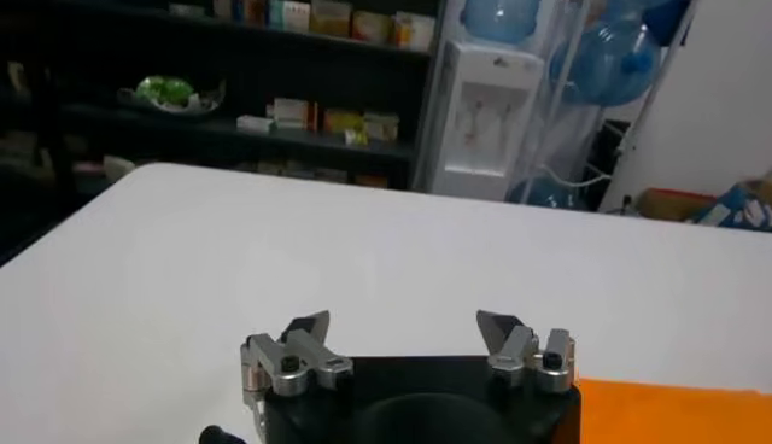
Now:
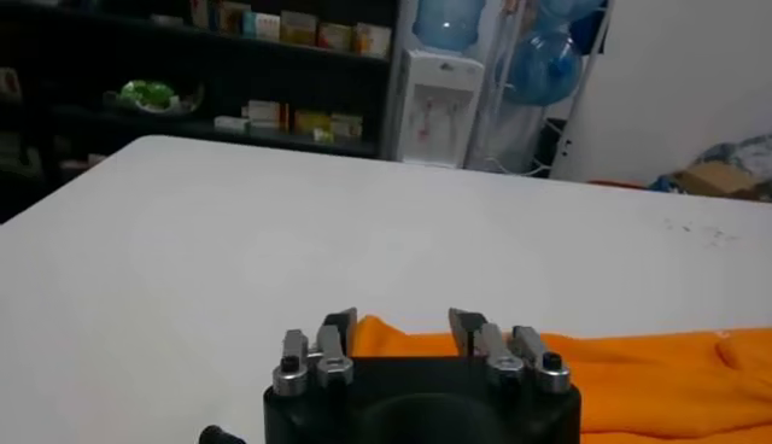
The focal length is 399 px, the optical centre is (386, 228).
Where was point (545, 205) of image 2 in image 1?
[706, 273]
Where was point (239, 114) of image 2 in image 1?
[263, 112]
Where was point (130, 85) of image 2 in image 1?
[147, 81]
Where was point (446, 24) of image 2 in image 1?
[500, 12]
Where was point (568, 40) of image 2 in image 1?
[643, 29]
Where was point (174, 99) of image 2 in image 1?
[193, 98]
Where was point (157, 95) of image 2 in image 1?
[175, 94]
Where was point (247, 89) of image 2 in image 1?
[273, 86]
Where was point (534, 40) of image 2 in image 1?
[604, 31]
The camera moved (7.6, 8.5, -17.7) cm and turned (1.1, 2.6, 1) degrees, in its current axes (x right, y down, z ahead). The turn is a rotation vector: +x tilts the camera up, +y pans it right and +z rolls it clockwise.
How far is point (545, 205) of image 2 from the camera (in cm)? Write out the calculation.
In image 1: (706, 273)
Lens distortion: small
Corrected for the turn = (706, 273) rotated by (-1.1, -2.6, -1) degrees = (679, 274)
Parallax in x = 679 - 545 = 134 px
Pixels from centre = 679 - 386 = 293 px
Depth = (focal length × move right - pixels from centre × move ahead) / parallax = (399 × 7.6 - 293 × (-17.7)) / 134 = (3032.4 - (-5186.1)) / 134 = 8218.5 / 134 = 61.3 cm
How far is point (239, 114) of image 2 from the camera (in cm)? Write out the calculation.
In image 1: (263, 112)
Lens distortion: small
Corrected for the turn = (263, 112) rotated by (-1.1, -2.6, -1) degrees = (242, 121)
Parallax in y = 121 - 114 = 7 px, too small to triangulate
Estimated depth ≈ 188.3 cm
